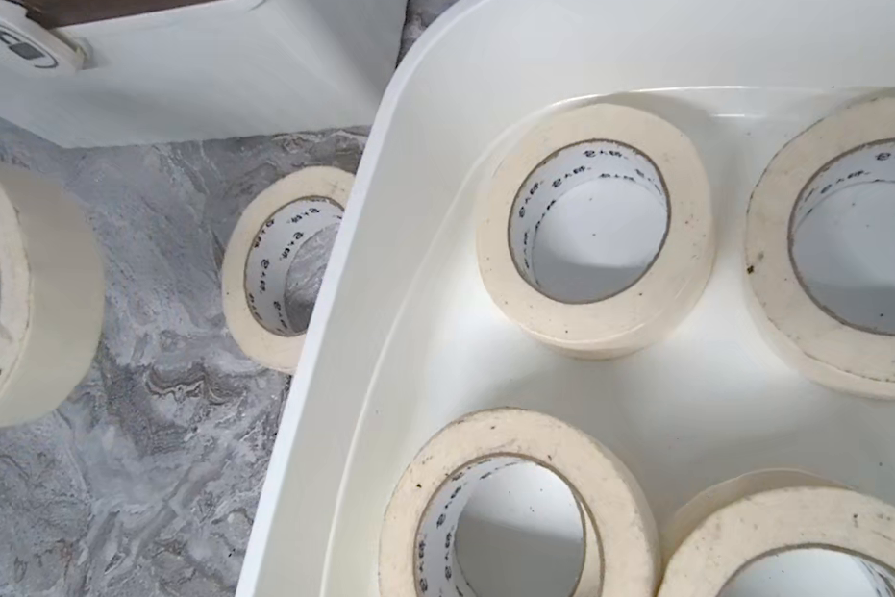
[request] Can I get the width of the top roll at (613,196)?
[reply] 11.7 cm
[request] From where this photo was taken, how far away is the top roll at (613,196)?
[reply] 35.9 cm
